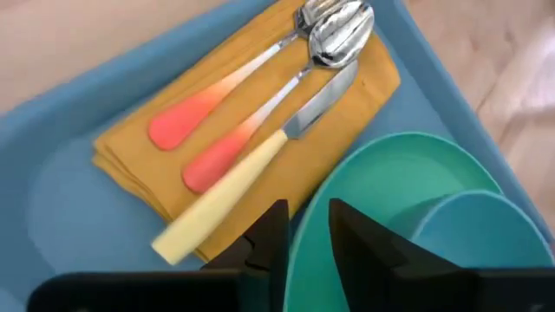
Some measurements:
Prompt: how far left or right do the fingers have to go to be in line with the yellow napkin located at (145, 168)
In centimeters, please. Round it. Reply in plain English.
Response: Best guess: 9cm to the left.

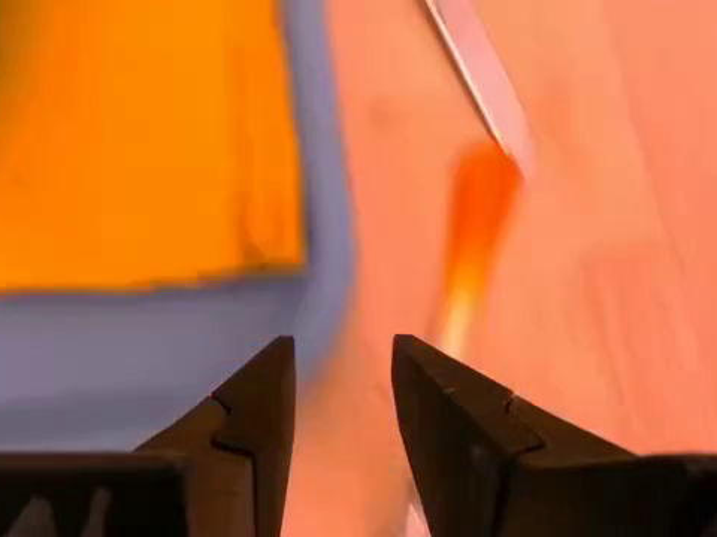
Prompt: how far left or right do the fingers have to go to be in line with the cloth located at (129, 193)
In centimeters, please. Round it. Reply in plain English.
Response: Best guess: 7cm to the left.

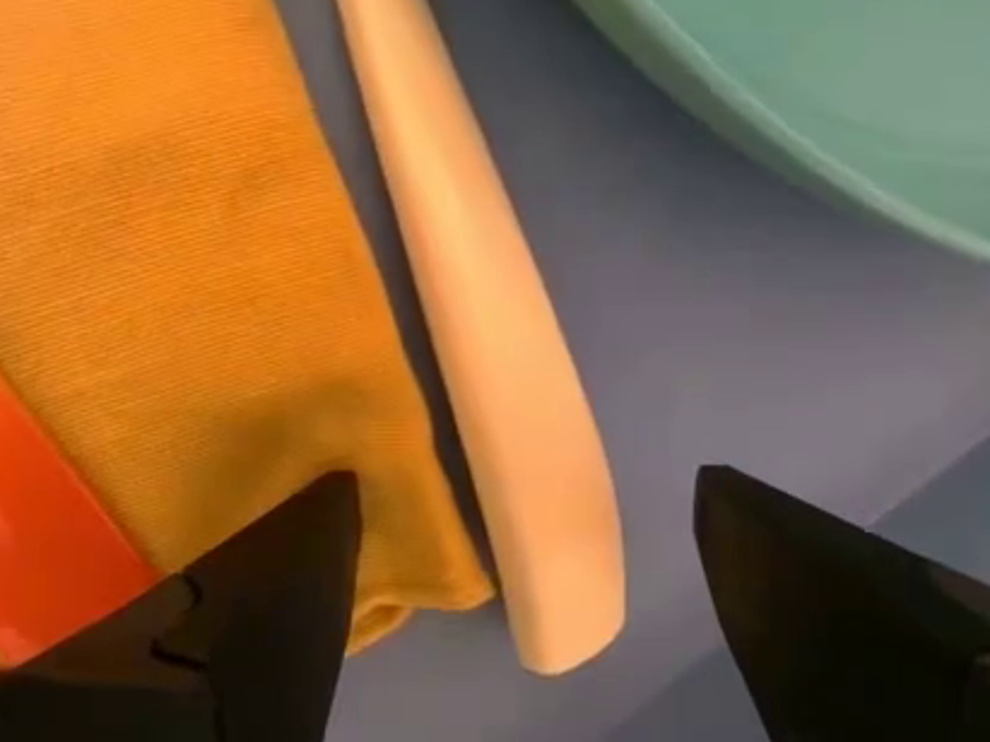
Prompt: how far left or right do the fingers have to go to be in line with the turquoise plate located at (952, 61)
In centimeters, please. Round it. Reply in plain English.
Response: Best guess: 8cm to the right.

